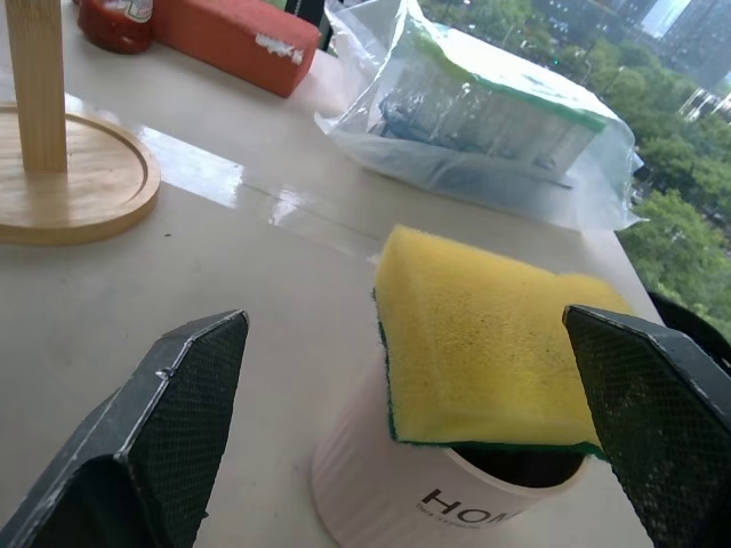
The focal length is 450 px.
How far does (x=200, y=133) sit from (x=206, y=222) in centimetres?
11.2

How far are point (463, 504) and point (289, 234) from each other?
222 mm

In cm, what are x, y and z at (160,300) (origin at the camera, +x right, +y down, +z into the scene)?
(-10.4, 1.4, 23.3)

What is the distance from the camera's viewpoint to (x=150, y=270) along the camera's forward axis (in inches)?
9.64

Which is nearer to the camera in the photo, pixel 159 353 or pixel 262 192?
pixel 159 353

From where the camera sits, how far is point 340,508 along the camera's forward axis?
0.557 feet

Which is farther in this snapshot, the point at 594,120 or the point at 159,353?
the point at 594,120

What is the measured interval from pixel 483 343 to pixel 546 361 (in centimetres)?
1.9

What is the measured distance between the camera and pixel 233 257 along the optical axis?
27.6 cm

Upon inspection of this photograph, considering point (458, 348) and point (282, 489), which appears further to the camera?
point (282, 489)

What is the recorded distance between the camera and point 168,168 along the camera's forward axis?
0.313 metres

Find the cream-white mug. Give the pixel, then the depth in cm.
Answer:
(417,497), 13.5 cm

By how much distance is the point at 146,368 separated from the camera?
0.069m

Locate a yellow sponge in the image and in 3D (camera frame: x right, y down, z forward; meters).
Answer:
(490, 340), at (0.036, 0.019, 0.125)

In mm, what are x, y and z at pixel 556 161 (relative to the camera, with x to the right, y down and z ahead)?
(208, -118, 474)

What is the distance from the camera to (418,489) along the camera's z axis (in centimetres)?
13.3

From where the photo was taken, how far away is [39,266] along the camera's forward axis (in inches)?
8.64

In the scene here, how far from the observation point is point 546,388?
0.392 ft

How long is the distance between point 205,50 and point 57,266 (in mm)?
309
